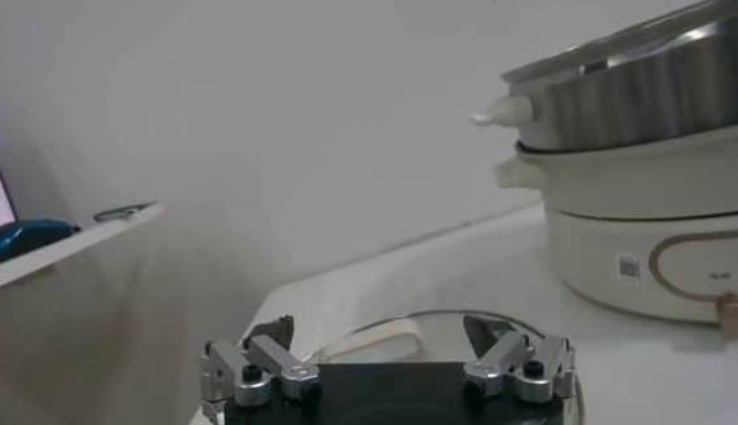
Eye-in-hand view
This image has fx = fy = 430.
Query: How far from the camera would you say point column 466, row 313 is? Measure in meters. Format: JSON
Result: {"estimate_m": 0.452}
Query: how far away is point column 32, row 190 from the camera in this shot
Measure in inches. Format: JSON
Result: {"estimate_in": 29.7}
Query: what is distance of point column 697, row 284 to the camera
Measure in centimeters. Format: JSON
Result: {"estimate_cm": 30.2}
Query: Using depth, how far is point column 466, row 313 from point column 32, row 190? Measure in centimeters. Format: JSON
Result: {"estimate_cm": 79.5}
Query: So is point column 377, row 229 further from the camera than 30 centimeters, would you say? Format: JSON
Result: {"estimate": true}
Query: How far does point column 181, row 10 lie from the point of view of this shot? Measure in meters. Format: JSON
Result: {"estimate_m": 0.674}
